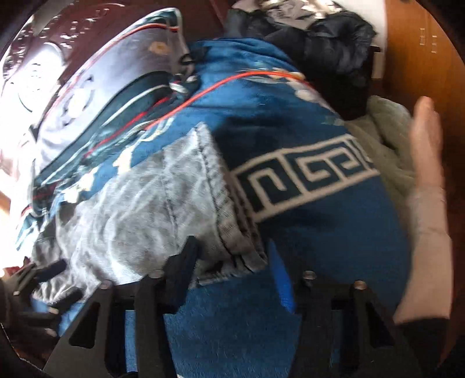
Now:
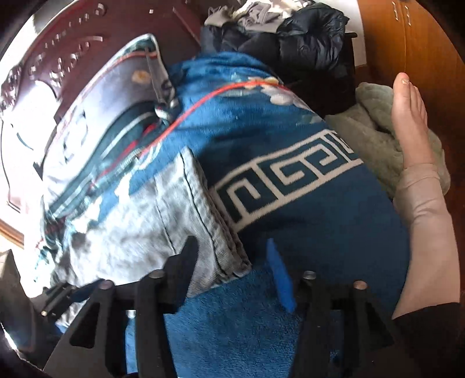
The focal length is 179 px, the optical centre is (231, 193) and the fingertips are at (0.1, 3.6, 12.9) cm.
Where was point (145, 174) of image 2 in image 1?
[151, 147]
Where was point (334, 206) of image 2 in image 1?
[354, 210]
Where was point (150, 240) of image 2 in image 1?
[149, 214]
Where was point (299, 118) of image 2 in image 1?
[324, 118]
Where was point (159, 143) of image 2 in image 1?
[171, 118]
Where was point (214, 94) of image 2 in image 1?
[237, 76]
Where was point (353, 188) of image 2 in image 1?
[371, 196]
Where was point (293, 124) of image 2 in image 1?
[318, 122]
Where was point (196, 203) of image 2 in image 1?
[211, 177]
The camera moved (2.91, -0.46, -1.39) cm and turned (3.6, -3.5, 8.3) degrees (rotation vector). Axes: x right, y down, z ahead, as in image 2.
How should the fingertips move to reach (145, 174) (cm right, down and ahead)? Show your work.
Same point in image 1: (151, 147)
Lens distortion: small
With the camera's turn undone = (151, 147) rotated by (-3.6, 3.5, -8.3) degrees = (160, 171)
Disparity in x = 160 - 145 = 15 px
Pixels from centre = 160 - 231 = -71 px
Depth = (focal length * move right - pixels from centre * move ahead) / disparity = (179 * 2.91 - (-71) * (-1.39)) / 15 = (520.89 - 98.69) / 15 = 422.2 / 15 = 28.1 cm
Right of the camera ≈ -14.7 cm
Down from the camera ≈ -3.3 cm
From the fingertips = (right, down, depth) - fingertips = (-14.7, -3.3, 28.1) - (0.1, 3.6, 12.9) = (-14.8, -6.9, 15.2) cm
Between the fingers? no
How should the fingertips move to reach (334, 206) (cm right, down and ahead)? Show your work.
Same point in image 1: (354, 210)
Lens distortion: too large to triangulate
Depth ≈ 14.3 cm
Right of the camera ≈ 9.4 cm
Down from the camera ≈ 1.1 cm
From the fingertips = (right, down, depth) - fingertips = (9.4, 1.1, 14.3) - (0.1, 3.6, 12.9) = (9.3, -2.5, 1.4) cm
Between the fingers? no
